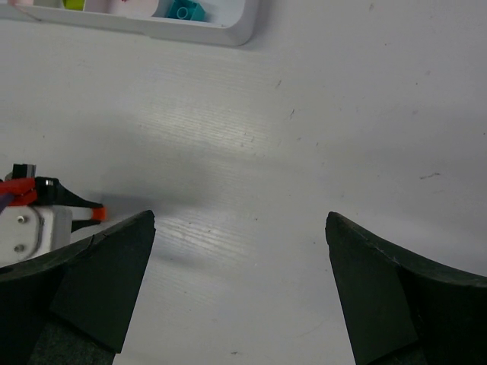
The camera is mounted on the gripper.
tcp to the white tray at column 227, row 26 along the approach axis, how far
229 mm
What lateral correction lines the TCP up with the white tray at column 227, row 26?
Left by 19 mm
